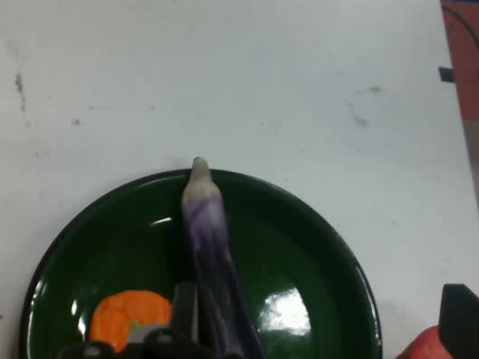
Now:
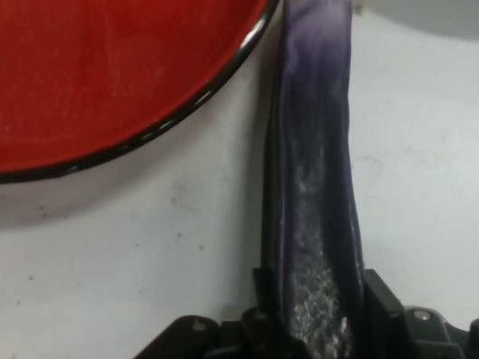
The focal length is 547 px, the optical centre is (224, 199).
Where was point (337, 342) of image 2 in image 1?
out of view
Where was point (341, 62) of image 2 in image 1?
moved
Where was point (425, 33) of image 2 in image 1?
out of view
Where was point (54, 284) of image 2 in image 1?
out of view
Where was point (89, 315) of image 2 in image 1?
out of view
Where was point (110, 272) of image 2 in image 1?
out of view
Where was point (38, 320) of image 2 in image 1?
out of view
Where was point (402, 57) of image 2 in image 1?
out of view
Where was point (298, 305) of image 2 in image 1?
out of view
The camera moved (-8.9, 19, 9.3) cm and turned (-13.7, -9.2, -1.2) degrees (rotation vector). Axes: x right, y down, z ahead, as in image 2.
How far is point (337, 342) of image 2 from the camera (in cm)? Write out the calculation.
In image 1: out of view, so can't triangulate
Depth by eye ~ 16.8 cm
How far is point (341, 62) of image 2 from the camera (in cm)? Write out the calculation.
In image 1: it moved, so can't triangulate
Depth by eye ~ 20.5 cm
